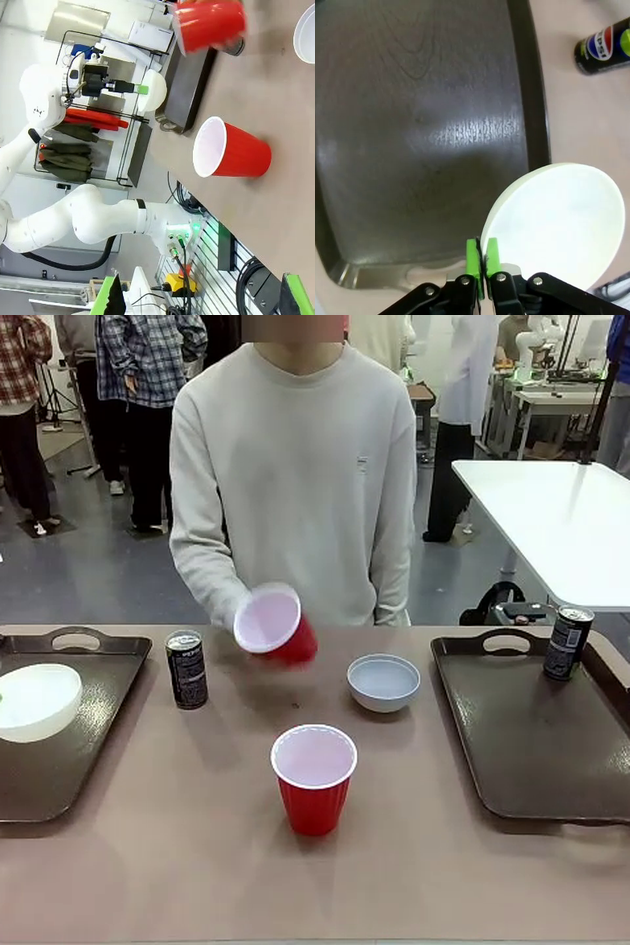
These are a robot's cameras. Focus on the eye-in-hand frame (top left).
The red cup at pixel (231, 149) — real length (cm)?
Answer: 13.0
What gripper opening do I need for the red cup at pixel (231, 149) (cm)?
Answer: 8.1
The red cup at pixel (231, 149) is how far from the camera (cm)?
Answer: 42.4
